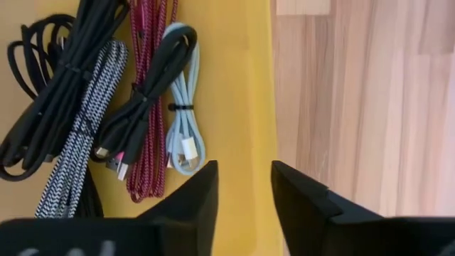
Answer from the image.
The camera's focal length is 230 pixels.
Relative to the jaws, the side-to-side position of the yellow tray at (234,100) is 0.1 inches to the left.
According to the wrist camera, the yellow tray sits relative to the claw's center line at 0.5 inches up.
Along the tool axis, the yellow tray sits beyond the tool tip by 3.5 inches.
